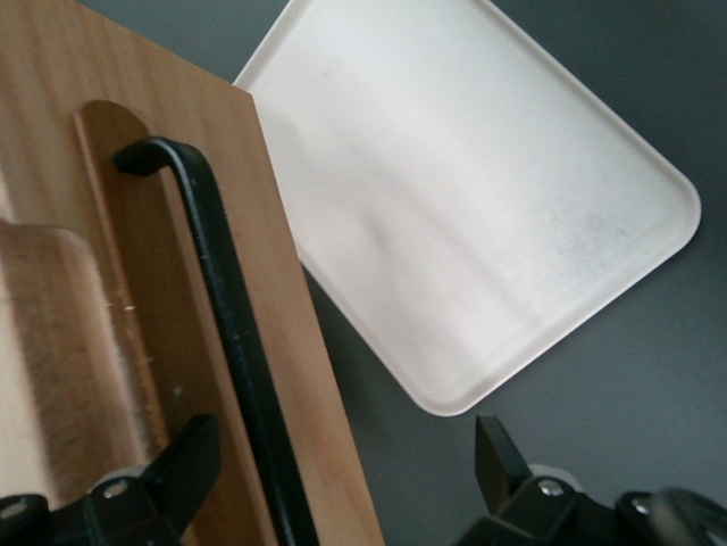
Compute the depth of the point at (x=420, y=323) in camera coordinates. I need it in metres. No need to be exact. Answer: 0.39 meters
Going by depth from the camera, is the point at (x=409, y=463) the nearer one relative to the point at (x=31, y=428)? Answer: no
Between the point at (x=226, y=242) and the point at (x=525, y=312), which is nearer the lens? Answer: the point at (x=226, y=242)
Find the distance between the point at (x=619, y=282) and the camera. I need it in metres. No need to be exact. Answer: 0.32 meters
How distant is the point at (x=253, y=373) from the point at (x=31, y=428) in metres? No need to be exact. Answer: 0.06 meters
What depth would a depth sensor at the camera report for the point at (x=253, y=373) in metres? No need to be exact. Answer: 0.14 meters
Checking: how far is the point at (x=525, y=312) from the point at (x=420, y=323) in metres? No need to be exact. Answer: 0.09 meters
